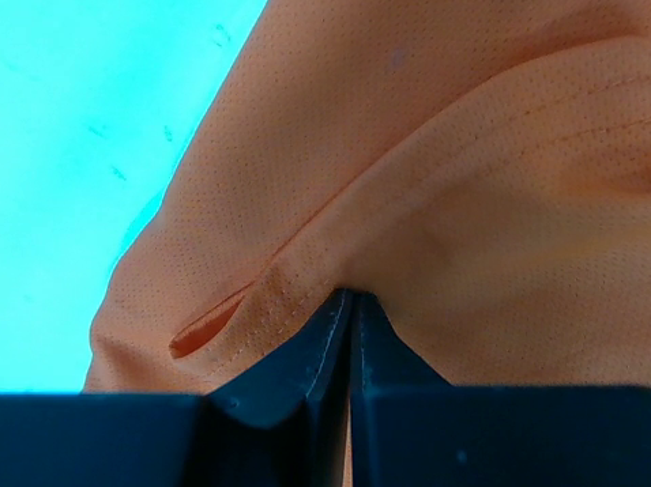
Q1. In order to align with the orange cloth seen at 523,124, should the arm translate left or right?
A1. right

